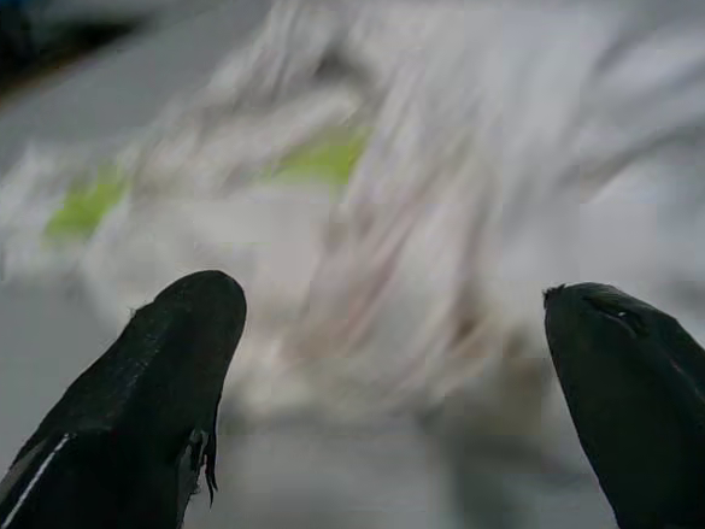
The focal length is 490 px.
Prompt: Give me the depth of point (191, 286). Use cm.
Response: Estimated at 8.6 cm.

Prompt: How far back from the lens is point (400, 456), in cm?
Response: 15.8 cm from the camera.

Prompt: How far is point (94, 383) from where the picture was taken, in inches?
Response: 2.5 in, roughly.

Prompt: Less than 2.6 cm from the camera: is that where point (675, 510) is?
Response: no

